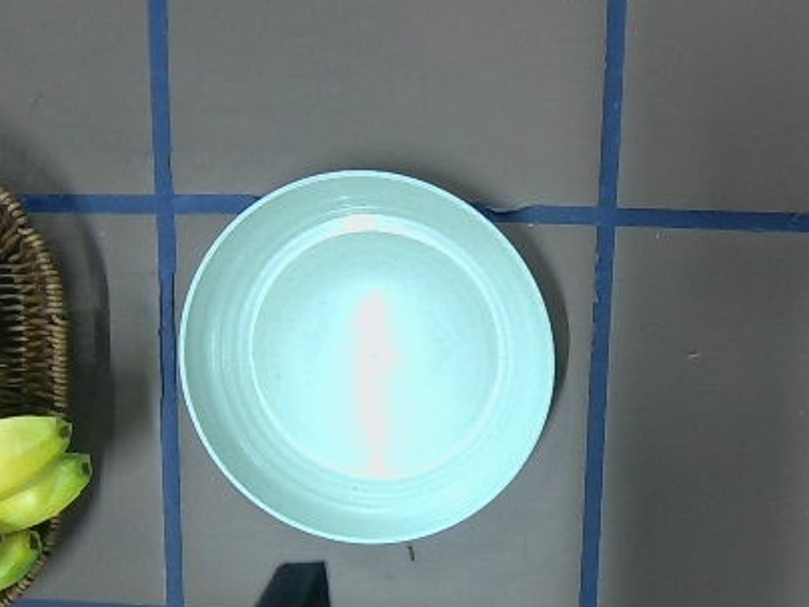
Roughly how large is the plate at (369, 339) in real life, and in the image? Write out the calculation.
Physical size ≈ 20.0 cm
Edges: (231, 223), (500, 492)
Size in the image = √((500 - 231)² + (492 - 223)²) = 380 px
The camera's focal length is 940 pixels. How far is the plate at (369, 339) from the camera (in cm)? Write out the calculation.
Distance = focal length × physical size / size in the image = 940 × 20.0 / 380 = 49.5 cm
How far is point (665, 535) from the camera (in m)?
0.528
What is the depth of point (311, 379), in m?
0.513
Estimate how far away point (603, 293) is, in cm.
50.7
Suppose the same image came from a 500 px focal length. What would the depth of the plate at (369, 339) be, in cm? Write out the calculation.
Distance = focal length × physical size / size in the image = 500 × 20.0 / 380 = 26.3 cm
